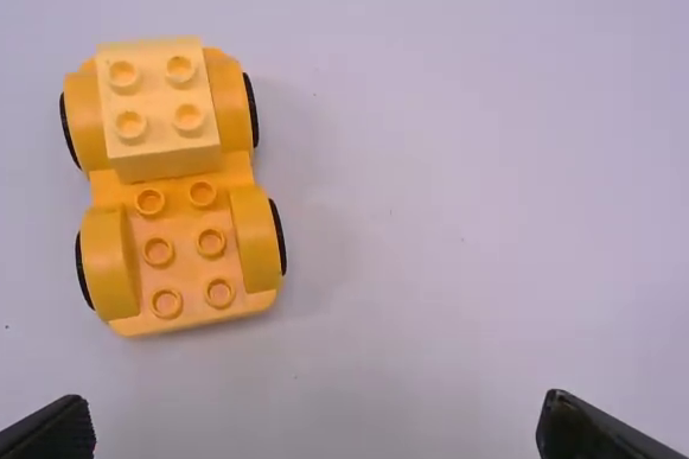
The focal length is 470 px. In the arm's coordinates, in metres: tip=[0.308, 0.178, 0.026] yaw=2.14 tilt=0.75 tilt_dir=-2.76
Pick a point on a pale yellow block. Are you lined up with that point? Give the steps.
Pale yellow block: pixel (158, 107)
Spot straight below the gripper: (281, 405)
Error right in the image ≈ -0.041 m
Error up in the image ≈ 0.086 m
Image right, in the arm's axes = (cos(yaw), sin(yaw)) = (cos(2.14), sin(2.14)) = (-0.539, 0.842)
Image up, in the arm's axes = (-sin(yaw), cos(yaw)) = (-0.842, -0.539)
Move = error right · image right + error up · image up = -0.041 · (-0.539, 0.842) + 0.086 · (-0.842, -0.539) = (-0.050, -0.081) m
Target = tip + move = (0.308, 0.178) + (-0.050, -0.081) = (0.258, 0.097) m
Distance to move = √((-0.050)² + (-0.081)²) = 0.095 m
Lined up (within 0.02 m)? 0.095 ≥ 0.02, so no
